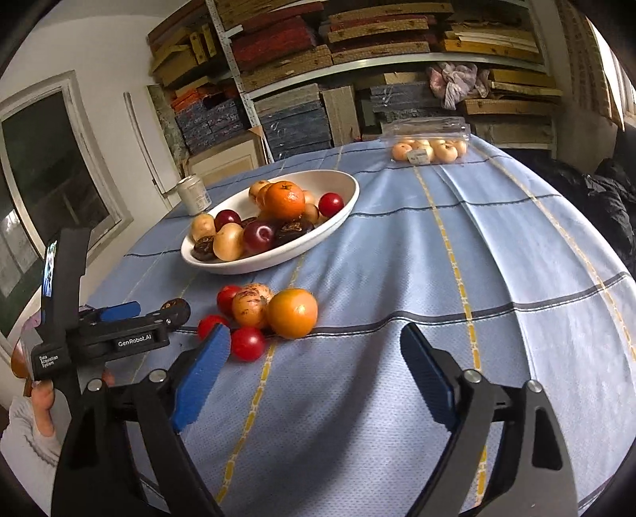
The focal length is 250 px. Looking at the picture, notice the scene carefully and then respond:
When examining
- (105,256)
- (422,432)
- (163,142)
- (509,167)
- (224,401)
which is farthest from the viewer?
(163,142)

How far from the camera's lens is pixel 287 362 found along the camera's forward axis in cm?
17.0

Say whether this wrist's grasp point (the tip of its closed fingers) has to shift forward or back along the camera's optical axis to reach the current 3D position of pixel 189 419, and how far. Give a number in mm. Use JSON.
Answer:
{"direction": "back", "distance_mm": 66}

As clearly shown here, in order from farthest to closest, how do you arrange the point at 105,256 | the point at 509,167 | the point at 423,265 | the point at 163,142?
the point at 163,142 > the point at 105,256 > the point at 509,167 > the point at 423,265

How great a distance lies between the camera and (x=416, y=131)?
0.408m

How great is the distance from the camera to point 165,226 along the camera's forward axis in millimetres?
533

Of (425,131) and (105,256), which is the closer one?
(425,131)

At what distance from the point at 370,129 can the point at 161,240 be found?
4.200 ft

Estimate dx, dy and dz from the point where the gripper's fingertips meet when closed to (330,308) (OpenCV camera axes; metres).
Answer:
(0.012, 0.002, 0.071)

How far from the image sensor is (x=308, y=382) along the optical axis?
0.153 metres

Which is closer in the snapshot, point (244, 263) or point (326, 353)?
point (326, 353)

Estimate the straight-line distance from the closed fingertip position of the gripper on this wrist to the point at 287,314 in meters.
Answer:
0.044

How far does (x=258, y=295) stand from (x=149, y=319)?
94mm

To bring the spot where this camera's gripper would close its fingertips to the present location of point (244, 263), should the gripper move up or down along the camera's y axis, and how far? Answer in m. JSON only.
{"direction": "up", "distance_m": 0.035}

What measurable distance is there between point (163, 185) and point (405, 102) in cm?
156.5

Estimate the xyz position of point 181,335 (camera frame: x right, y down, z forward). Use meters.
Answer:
(-0.140, 0.077, 0.222)

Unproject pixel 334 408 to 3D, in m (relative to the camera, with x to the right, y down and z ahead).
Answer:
(0.013, 0.091, 0.132)

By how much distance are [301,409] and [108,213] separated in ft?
5.252

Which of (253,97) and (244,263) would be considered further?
(253,97)

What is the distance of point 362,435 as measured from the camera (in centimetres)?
11.0

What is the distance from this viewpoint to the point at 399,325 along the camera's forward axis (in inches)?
6.22

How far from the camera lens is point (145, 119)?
1124mm

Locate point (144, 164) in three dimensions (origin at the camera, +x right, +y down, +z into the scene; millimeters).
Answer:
(-1093, -628, 1203)

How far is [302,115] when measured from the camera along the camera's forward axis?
1217 mm

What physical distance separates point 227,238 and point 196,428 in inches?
7.76

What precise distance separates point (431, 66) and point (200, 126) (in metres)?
1.521

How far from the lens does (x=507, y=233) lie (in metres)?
0.197
